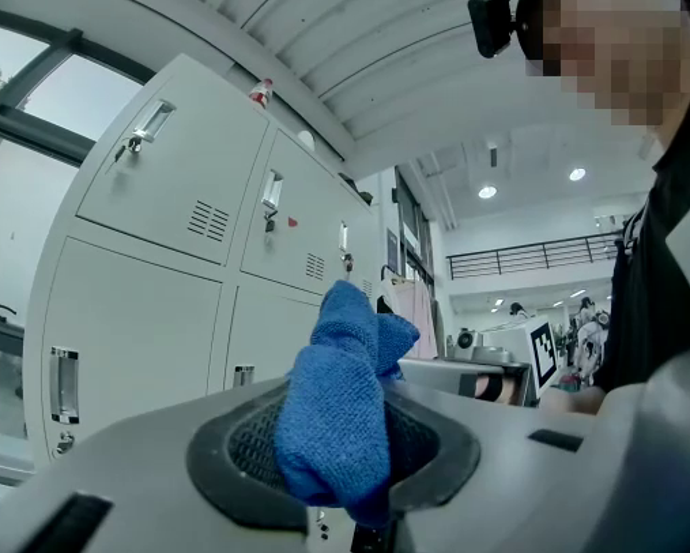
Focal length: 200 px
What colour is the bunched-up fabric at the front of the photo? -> The fabric is blue.
how much behind pixel (x=383, y=121) is pixel (x=445, y=230) -> roughly 4.680 m
Pixel (x=474, y=160) and the lockers at (x=166, y=206): distance? -> roughly 5.246 m
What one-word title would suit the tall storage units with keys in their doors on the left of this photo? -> Lockers
Please tell me whether the lockers at (x=166, y=206) or pixel (x=251, y=395) is farther from the camera. -> the lockers at (x=166, y=206)
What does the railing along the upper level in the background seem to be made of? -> It seems to be made of metal.
Camera-to-pixel (x=474, y=160) range? -> roughly 3.749 m
